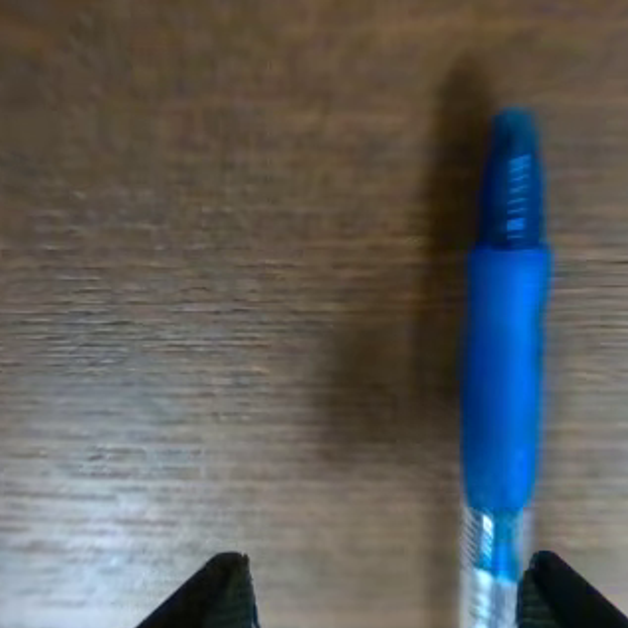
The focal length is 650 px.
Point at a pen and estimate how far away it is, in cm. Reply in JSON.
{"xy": [508, 260], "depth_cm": 8.3}
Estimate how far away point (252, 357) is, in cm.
10.2
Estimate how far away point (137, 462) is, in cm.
11.1
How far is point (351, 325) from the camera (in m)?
0.10
